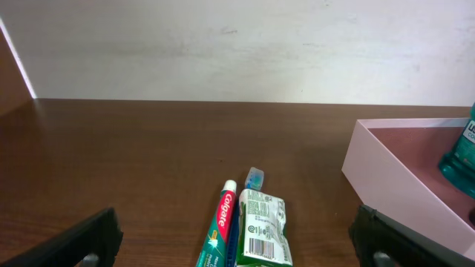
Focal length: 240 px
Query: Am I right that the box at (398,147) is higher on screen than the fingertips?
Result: Yes
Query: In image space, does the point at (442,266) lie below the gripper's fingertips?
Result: Yes
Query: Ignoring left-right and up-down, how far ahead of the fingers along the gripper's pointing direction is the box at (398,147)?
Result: 9.9in
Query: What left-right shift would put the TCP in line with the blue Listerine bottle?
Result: 12.6in right
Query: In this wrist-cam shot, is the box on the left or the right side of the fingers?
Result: Right
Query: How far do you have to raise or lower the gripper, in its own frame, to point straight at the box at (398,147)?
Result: 4.3in down
